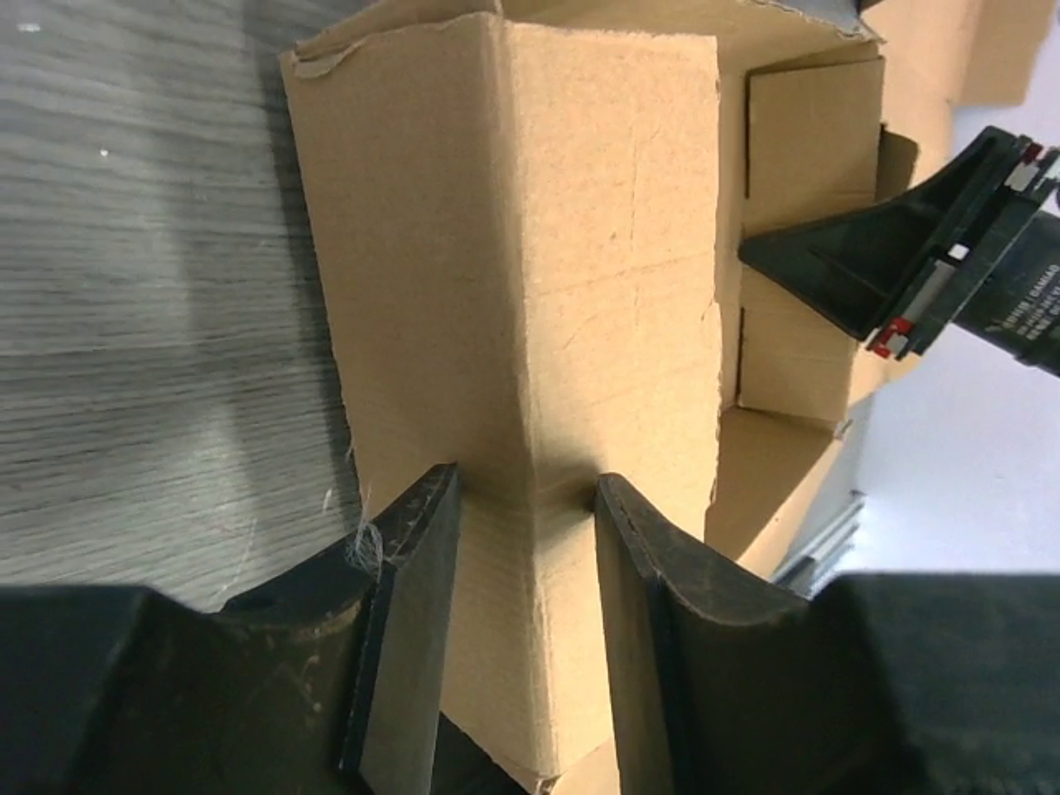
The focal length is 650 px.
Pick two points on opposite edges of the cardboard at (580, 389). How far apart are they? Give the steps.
Actual size ≈ 10.2 cm
Edges: (344, 393), (720, 388)
Size in the image = √((720 − 344)² + (393 − 388)²) = 376 px
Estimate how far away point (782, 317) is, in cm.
33.6
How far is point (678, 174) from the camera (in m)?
0.148
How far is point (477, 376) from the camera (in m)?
0.135
